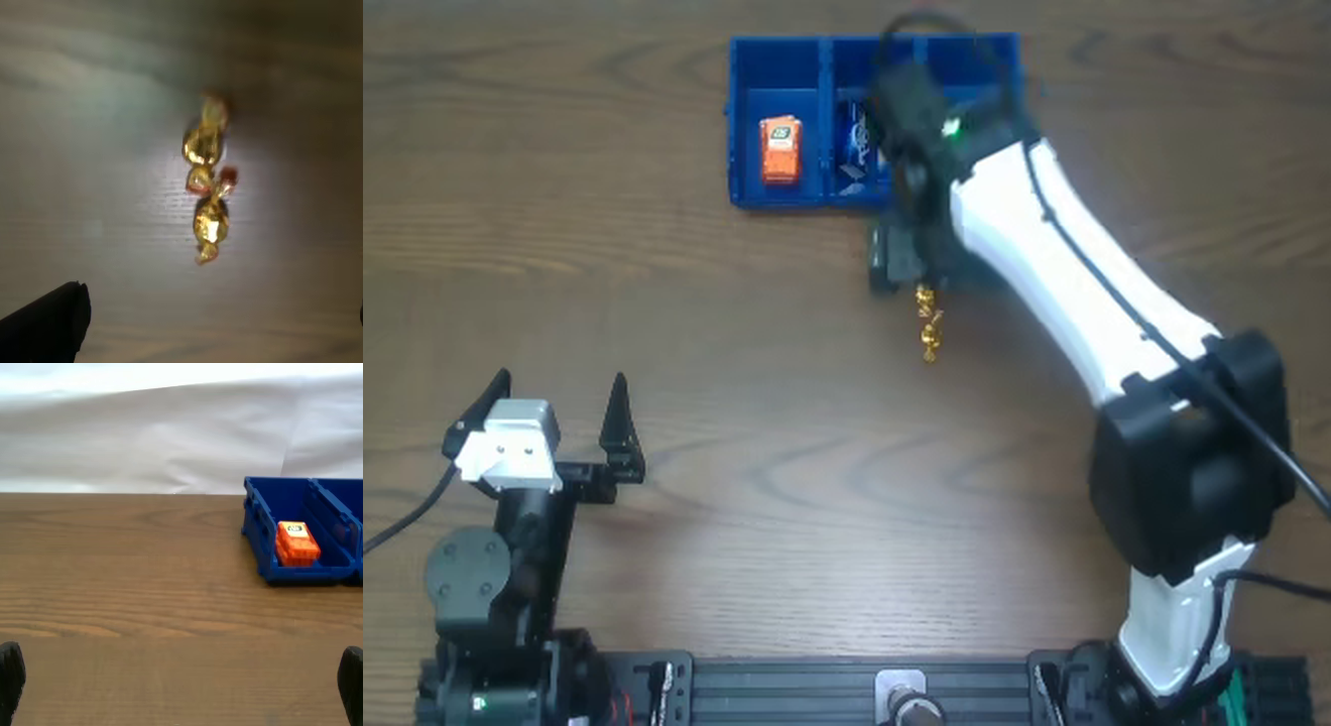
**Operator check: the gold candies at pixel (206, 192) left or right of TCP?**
Left

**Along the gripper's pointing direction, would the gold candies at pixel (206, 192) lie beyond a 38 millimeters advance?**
Yes

